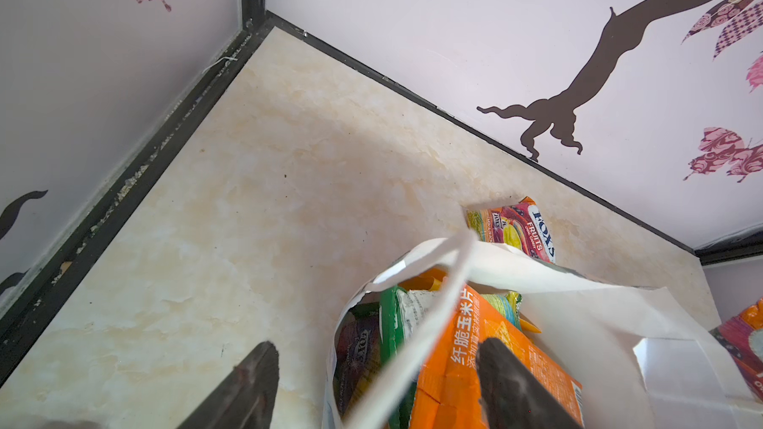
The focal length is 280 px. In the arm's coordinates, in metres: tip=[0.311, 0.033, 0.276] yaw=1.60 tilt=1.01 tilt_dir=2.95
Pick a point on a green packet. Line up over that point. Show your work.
Green packet: at (390, 328)
Where the gripper would land: (293, 365)
Error right in the picture: about 0.043 m
Error up in the picture: about 0.019 m
Picture right, in the arm's axes = (cos(yaw), sin(yaw)) = (cos(1.60), sin(1.60)) = (-0.029, 1.000)
Picture up, in the arm's axes = (-sin(yaw), cos(yaw)) = (-1.000, -0.029)
Move = error right * picture right + error up * picture up = 0.043 * (-0.029, 1.000) + 0.019 * (-1.000, -0.029) = (-0.020, 0.042) m
Goal = tip + move = (0.311, 0.033) + (-0.020, 0.042) = (0.291, 0.075) m
Distance to move = sqrt((-0.020)^2 + 0.042^2) = 0.047 m
Lined up to begin with (within 0.02 m)? 0.047 >= 0.02, so no
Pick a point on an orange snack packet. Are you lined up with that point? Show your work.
Orange snack packet: at (449, 376)
Where the gripper would land: (293, 365)
Error right in the picture: about 0.071 m
Error up in the picture: about -0.006 m
Picture right, in the arm's axes = (cos(yaw), sin(yaw)) = (cos(1.60), sin(1.60)) = (-0.029, 1.000)
Picture up, in the arm's axes = (-sin(yaw), cos(yaw)) = (-1.000, -0.029)
Move = error right * picture right + error up * picture up = 0.071 * (-0.029, 1.000) + (-0.006) * (-1.000, -0.029) = (0.004, 0.071) m
Goal = tip + move = (0.311, 0.033) + (0.004, 0.071) = (0.315, 0.104) m
Distance to move = sqrt(0.004^2 + 0.071^2) = 0.071 m
Lined up (within 0.02 m)? 0.071 >= 0.02, so no
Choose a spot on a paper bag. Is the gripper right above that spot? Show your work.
Paper bag: at (626, 328)
Where the gripper would land: (293, 365)
Error right in the picture: about 0.206 m
Error up in the picture: about 0.019 m
Picture right, in the arm's axes = (cos(yaw), sin(yaw)) = (cos(1.60), sin(1.60)) = (-0.029, 1.000)
Picture up, in the arm's axes = (-sin(yaw), cos(yaw)) = (-1.000, -0.029)
Move = error right * picture right + error up * picture up = 0.206 * (-0.029, 1.000) + 0.019 * (-1.000, -0.029) = (-0.025, 0.205) m
Goal = tip + move = (0.311, 0.033) + (-0.025, 0.205) = (0.286, 0.238) m
Distance to move = sqrt((-0.025)^2 + 0.205^2) = 0.207 m
Lined up (within 0.02 m)? 0.207 >= 0.02, so no
